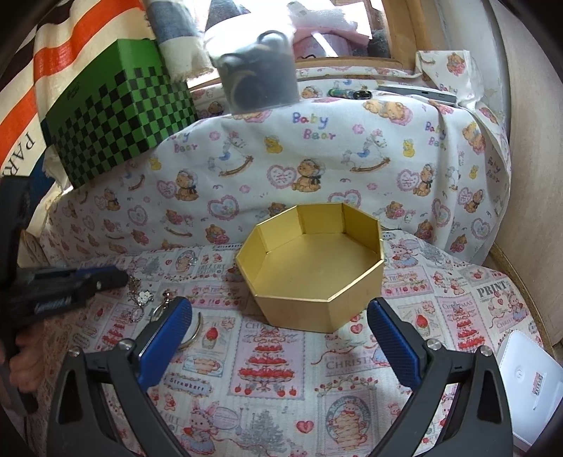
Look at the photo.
### Which is farther away in this picture, point (448, 328) or point (150, 244)?
Point (150, 244).

### How far into the scene is point (418, 345), counting from the camera?
Approx. 2.5in.

### What's the depth of point (193, 295) in this frame?
Approx. 8.0in.

### Tell me the distance from the camera to point (148, 309).
Approx. 7.6in.

### Give me the range from the camera to point (331, 249).
Approx. 8.4in.

### What is the distance between the camera and point (343, 352)?
Approx. 5.1in.

### So how far is point (448, 328) from point (150, 244)?
Approx. 14.6in.

